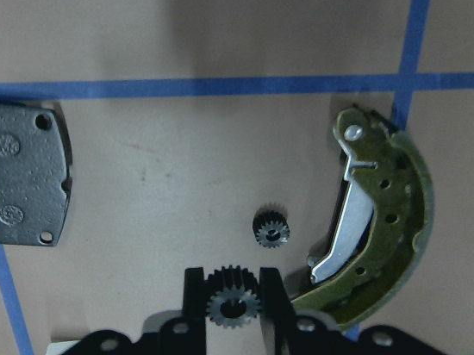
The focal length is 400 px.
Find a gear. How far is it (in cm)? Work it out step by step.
Pixel: (233, 302)
Edge pixels: (210, 296), (257, 296)
Size in the image = 257 - 210 = 47 px
Real size ≈ 1.6 cm
Depth = focal length * real size / size in the image = 400 * 1.6 / 47 = 13.6 cm
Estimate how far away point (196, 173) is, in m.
0.237
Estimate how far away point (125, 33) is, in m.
0.200
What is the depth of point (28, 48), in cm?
20.0
